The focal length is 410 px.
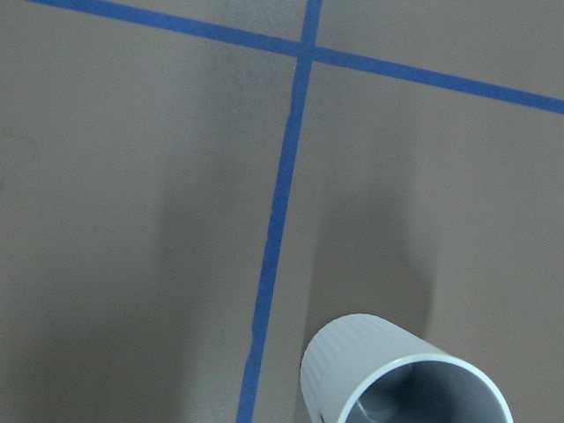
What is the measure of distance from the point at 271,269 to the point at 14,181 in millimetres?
163

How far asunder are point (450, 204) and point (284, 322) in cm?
13.6

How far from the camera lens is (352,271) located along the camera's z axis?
0.874ft

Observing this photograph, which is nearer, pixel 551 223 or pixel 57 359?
pixel 57 359

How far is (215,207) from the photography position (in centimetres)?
25.6

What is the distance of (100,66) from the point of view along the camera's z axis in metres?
0.250

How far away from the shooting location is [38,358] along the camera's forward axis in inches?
9.49

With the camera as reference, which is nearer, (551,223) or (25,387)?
(25,387)

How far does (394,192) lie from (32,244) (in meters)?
0.228

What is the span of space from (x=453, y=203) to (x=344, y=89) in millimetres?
106

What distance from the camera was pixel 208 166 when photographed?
25.7cm

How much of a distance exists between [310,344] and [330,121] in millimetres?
143

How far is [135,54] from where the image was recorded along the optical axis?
0.253 m

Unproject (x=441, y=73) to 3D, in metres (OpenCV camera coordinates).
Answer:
(0.108, -0.093, 0.277)

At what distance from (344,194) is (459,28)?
142mm

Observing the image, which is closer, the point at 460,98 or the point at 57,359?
the point at 57,359

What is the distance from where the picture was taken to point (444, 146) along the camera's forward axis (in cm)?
27.7

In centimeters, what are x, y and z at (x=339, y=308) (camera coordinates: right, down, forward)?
(3.7, 6.4, 26.5)

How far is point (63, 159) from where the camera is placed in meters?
0.246

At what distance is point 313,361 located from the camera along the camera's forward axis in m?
0.234

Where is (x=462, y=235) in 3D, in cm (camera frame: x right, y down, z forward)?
(12.1, 1.7, 27.6)
